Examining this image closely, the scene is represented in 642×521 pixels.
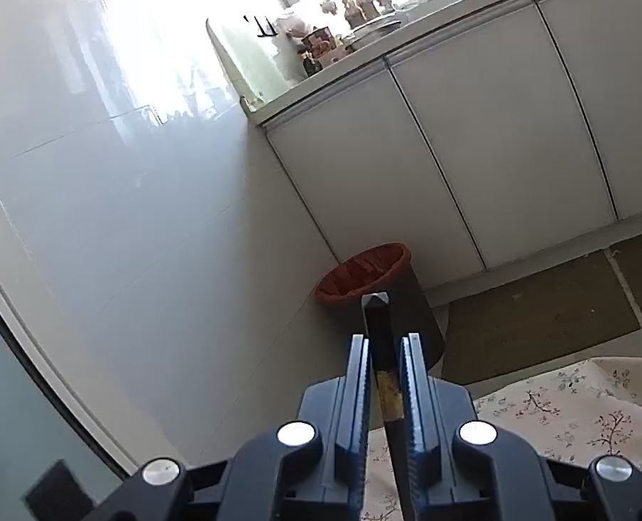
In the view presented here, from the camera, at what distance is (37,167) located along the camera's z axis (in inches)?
23.23

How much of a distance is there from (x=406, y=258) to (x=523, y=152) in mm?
400

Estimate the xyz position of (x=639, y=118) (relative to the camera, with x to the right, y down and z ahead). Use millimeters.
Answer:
(777, -351, 830)

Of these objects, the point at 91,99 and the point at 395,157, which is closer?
the point at 91,99

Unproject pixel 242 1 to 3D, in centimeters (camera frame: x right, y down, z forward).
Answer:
(-30.4, -89.3, 132.2)

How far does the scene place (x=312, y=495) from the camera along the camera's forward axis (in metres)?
0.069

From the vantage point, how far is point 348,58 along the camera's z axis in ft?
3.306

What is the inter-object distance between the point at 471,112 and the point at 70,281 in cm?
93.4

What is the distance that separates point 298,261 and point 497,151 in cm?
58.7

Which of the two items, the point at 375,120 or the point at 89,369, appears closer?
the point at 89,369

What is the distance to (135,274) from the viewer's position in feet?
2.353

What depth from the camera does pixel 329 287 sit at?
1.168 metres

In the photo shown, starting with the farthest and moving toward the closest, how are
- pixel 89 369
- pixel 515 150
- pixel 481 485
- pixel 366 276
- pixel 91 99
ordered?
pixel 366 276 → pixel 515 150 → pixel 91 99 → pixel 89 369 → pixel 481 485

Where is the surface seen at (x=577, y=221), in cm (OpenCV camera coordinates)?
(68.2, -10.0, 102.5)

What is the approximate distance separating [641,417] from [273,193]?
38.94 inches

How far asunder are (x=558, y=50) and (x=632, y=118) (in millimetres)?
258

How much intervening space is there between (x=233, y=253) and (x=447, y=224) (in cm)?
57.7

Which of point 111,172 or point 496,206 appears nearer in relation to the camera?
point 111,172

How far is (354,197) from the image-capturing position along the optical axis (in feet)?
3.954

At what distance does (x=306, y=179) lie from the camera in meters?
1.228

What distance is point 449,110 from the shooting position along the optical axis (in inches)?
39.36

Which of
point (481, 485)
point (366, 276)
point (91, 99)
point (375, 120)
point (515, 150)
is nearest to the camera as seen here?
point (481, 485)

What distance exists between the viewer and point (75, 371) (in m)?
0.457
